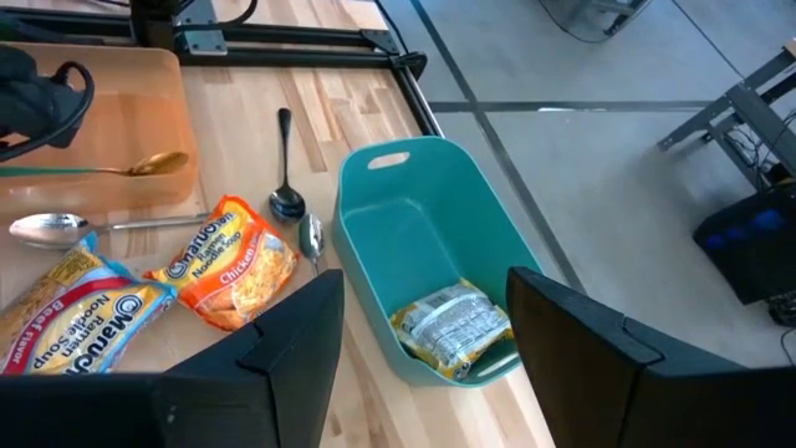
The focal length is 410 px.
> Is the gripper to the left or right of the silver spoon at (51,227) in the image?
Right
> In this image, should the gripper shift left or right to narrow the gap between itself and the dark spoon at (286,193)?
Left
> moving the gripper 85cm forward: do the fingertips end up short of the dark spoon at (286,193)?
No
